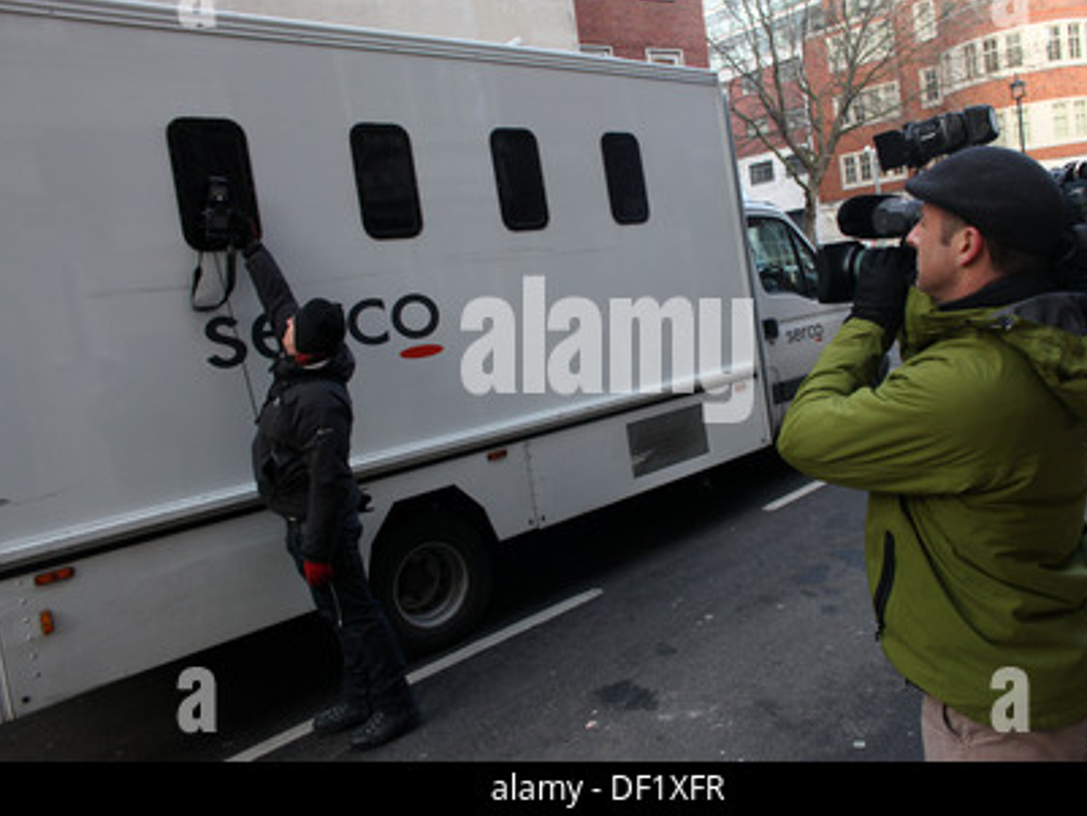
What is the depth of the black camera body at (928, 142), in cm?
225.0
